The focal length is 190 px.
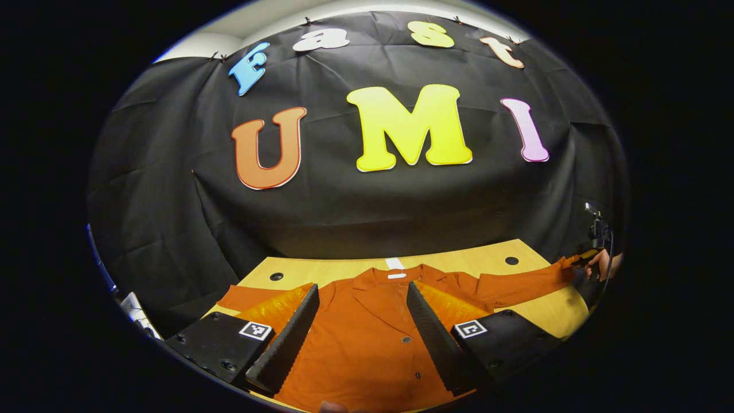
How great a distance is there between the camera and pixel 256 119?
490 mm

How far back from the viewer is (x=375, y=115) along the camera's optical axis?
44.6 centimetres

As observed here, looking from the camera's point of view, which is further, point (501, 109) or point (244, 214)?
point (244, 214)

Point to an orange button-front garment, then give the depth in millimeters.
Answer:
(367, 338), 281 millimeters

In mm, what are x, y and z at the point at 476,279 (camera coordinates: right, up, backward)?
(298, -209, -393)

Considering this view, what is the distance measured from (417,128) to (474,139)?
178 millimetres

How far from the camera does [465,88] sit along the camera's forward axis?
0.39 m

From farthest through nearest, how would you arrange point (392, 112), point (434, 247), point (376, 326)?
point (434, 247), point (392, 112), point (376, 326)

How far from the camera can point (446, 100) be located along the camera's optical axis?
1.333 feet

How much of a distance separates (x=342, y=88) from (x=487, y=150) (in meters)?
0.49

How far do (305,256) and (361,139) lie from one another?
0.51 meters

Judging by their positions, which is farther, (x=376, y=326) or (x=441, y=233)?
(x=441, y=233)

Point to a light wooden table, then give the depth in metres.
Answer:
(458, 257), 0.523 metres

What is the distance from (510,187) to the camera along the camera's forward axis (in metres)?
0.45

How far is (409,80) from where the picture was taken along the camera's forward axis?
1.329ft

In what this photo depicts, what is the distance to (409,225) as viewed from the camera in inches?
21.12

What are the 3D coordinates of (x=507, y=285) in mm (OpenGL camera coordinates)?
(363, -216, -324)

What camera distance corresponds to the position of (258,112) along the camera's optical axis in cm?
48.3

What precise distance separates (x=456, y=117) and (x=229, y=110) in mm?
839
